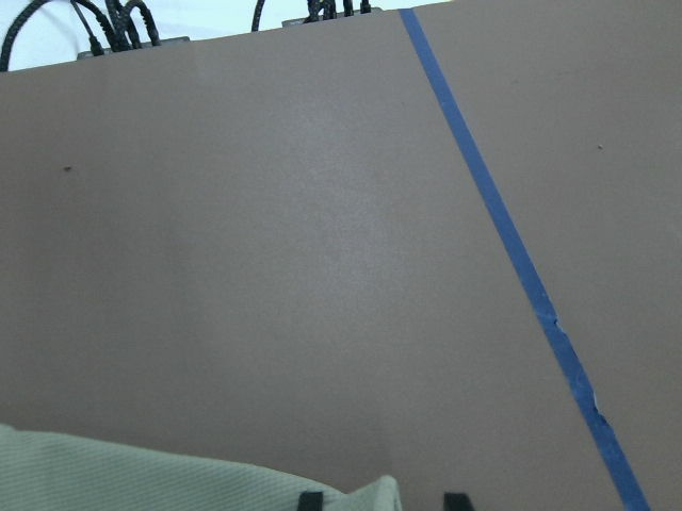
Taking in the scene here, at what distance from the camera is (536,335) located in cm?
23.2

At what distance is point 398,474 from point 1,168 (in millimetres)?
249

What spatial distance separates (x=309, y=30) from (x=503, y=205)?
0.547 ft

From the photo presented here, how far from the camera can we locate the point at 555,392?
0.726 feet

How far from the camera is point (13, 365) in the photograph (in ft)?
0.700

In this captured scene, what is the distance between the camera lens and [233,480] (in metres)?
0.185

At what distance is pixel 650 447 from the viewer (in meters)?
0.213

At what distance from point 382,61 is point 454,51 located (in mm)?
48

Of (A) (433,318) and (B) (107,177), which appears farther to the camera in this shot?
(B) (107,177)

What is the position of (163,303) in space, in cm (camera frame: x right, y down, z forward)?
(-8.3, 2.3, 23.0)

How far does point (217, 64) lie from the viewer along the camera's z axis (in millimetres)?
298

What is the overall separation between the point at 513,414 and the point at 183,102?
9.40 inches

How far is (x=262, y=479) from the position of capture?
0.601 ft

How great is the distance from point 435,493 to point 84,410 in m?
0.150

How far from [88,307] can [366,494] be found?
0.149 metres

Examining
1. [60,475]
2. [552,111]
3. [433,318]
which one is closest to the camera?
[60,475]

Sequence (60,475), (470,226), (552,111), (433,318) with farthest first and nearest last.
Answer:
1. (552,111)
2. (470,226)
3. (433,318)
4. (60,475)

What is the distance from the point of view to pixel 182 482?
0.187 metres

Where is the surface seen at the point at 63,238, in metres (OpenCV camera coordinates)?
(-0.137, -0.007, 0.242)

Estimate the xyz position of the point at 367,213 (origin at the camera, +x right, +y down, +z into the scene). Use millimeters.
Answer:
(13, -21, 257)

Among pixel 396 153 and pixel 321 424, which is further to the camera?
pixel 396 153

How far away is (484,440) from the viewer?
211 millimetres

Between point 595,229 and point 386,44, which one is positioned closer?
point 595,229
